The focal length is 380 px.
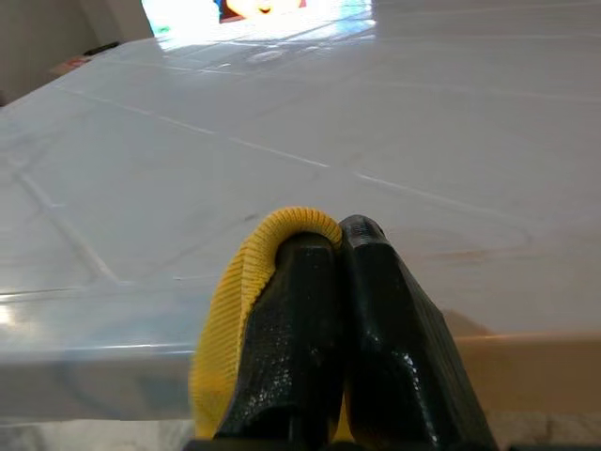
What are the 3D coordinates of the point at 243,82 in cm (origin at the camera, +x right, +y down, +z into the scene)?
(-5.8, -14.0, 38.0)

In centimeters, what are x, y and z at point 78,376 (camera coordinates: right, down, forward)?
(-8.3, 5.8, 14.2)

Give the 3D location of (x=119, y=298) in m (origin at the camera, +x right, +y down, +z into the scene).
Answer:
(-0.072, 0.030, 0.151)

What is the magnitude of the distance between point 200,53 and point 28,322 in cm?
49.7

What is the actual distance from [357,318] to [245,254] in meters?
0.029

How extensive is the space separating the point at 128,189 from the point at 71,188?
5.3cm

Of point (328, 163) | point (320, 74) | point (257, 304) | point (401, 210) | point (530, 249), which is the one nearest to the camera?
point (257, 304)

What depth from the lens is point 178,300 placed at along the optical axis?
142 millimetres

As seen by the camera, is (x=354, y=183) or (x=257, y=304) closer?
(x=257, y=304)

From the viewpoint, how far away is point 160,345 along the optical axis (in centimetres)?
12.8

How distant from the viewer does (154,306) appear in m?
0.143

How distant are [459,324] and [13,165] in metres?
0.373

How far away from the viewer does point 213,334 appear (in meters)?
0.084

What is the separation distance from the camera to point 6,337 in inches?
5.82

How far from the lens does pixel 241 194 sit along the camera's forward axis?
0.195 m

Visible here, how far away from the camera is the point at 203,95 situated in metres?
0.371

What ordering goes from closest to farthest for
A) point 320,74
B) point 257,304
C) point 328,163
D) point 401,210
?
1. point 257,304
2. point 401,210
3. point 328,163
4. point 320,74

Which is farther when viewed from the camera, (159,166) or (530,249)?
(159,166)

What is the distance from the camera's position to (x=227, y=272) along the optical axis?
0.086 metres

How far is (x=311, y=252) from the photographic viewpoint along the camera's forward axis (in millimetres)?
74

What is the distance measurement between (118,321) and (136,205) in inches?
3.45

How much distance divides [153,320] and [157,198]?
0.310 ft
